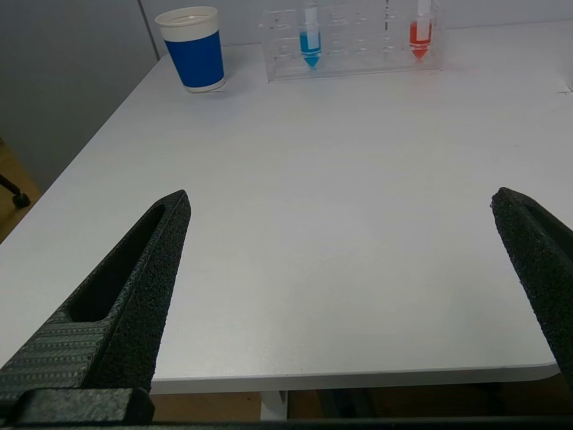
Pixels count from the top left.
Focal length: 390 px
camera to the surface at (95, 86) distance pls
80.2cm
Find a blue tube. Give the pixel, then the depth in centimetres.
(310, 38), 51.5cm
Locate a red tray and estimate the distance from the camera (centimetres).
not in frame
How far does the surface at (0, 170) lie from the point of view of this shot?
196.2cm
